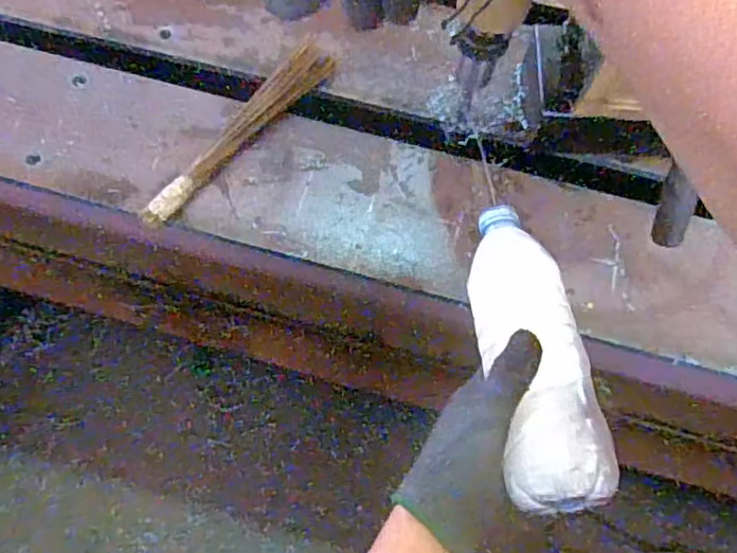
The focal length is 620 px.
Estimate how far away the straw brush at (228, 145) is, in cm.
60.7
